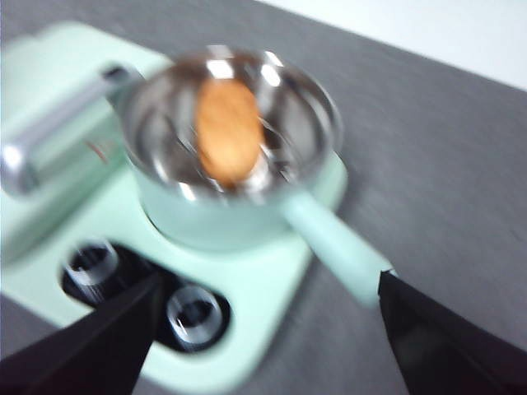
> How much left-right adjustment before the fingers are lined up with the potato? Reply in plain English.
It's 2.9 cm to the left.
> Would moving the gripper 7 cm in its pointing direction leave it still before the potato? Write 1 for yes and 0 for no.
1
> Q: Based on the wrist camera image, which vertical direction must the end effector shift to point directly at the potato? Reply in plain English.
Up, as the camera sees it.
